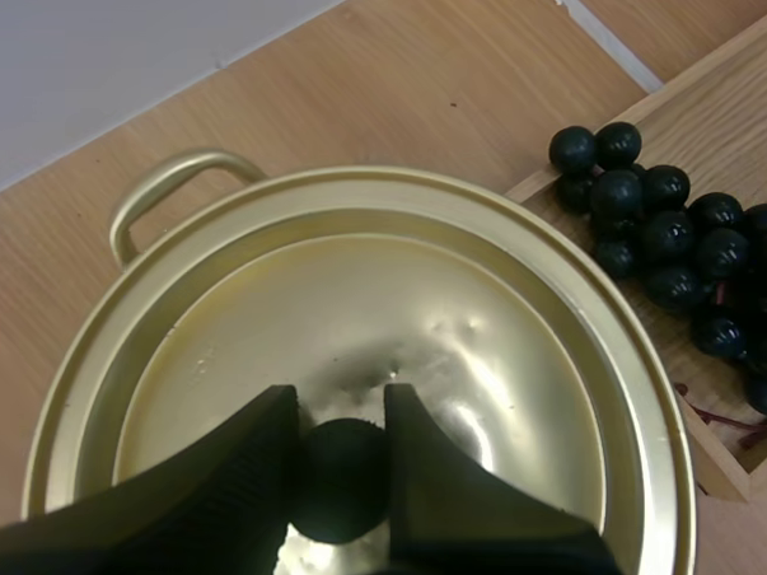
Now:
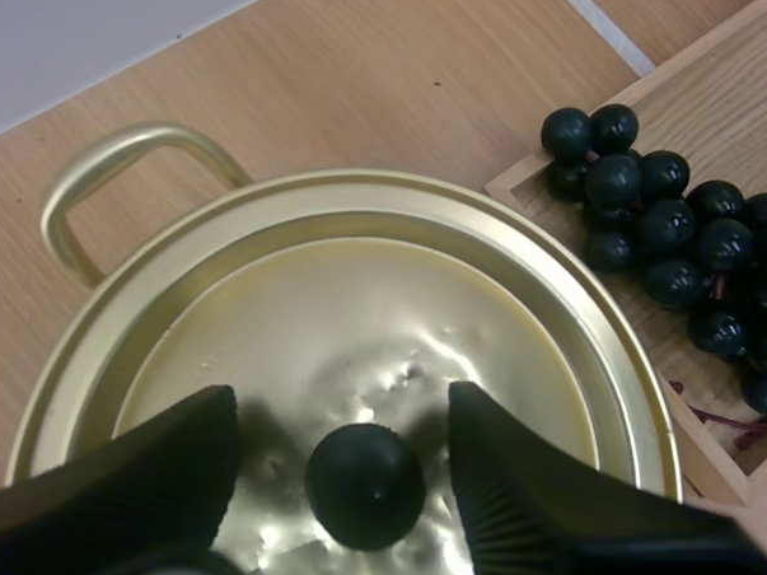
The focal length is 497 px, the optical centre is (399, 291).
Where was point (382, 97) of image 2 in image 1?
[402, 118]
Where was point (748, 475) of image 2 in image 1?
[749, 472]
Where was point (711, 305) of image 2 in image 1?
[712, 311]
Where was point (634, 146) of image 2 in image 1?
[638, 161]
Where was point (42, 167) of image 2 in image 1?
[99, 185]
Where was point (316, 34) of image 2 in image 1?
[342, 62]
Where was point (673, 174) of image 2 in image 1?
[674, 187]
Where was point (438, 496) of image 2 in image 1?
hidden
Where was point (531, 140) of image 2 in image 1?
[540, 156]
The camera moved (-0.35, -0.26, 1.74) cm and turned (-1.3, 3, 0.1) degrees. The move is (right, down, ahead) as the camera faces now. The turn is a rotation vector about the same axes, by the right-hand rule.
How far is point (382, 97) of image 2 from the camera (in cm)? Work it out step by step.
Match in image 1: (402, 118)
Lens distortion: small
Without the rotation = (402, 118) rotated by (1.3, -3, -0.1) degrees = (376, 105)
Parallax in y = 105 - 97 = 8 px, too small to triangulate
Depth by eye ~ 24.1 cm
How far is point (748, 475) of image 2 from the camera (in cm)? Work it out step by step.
Match in image 1: (749, 472)
Lens distortion: small
Without the rotation = (749, 472) rotated by (1.3, -3, -0.1) degrees = (709, 453)
Parallax in x = 709 - 748 = -39 px
Pixels from centre = 709 - 399 = 310 px
Depth = (focal length * move right - pixels from centre * move ahead) / parallax = (497 * (-0.35) - 310 * 1.74) / (-39) = (-173.95 - 539.4) / (-39) = -713.35 / (-39) = 18.3 cm
